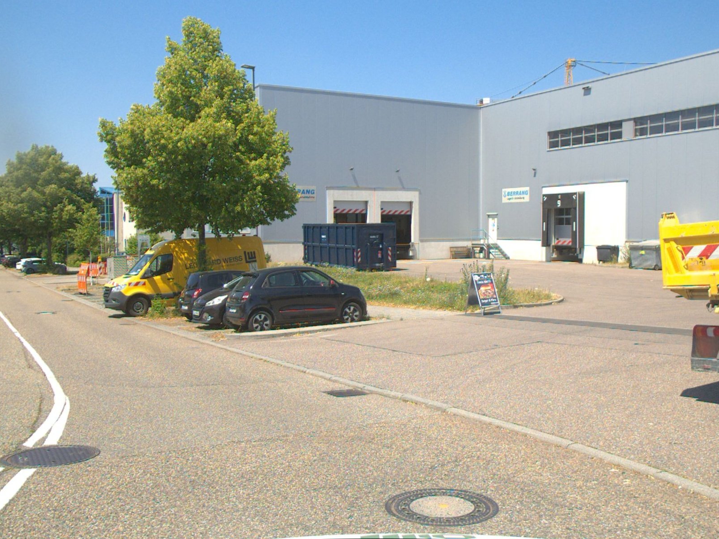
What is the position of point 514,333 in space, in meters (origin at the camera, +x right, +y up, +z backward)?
(3.11, -1.22, -14.51)

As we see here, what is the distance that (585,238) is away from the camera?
47.2 m

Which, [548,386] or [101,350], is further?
[101,350]

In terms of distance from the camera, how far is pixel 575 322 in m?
15.5

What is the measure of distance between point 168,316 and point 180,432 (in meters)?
17.5

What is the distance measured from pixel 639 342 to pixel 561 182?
38.4 metres

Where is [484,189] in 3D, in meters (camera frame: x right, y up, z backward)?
(9.78, 5.97, -56.37)

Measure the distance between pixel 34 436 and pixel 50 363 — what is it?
21.0 ft

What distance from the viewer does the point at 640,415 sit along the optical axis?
23.5 feet

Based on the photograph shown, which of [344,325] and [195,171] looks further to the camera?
[195,171]

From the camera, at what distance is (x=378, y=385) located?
32.3 ft

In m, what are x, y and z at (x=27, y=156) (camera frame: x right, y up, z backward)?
(-30.73, 9.91, -67.97)

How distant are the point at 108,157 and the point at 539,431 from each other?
2012cm

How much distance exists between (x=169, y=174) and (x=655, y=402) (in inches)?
686

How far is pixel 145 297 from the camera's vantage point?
26063 mm

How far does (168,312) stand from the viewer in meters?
24.5

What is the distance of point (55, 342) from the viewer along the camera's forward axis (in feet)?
56.0

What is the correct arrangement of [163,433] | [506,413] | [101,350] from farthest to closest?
[101,350]
[506,413]
[163,433]

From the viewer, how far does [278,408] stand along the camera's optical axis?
8.52 metres

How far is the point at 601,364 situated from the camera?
407 inches

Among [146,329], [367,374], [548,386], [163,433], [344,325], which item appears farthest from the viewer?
[146,329]

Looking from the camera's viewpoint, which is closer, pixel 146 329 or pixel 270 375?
pixel 270 375

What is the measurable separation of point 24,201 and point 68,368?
5922 cm
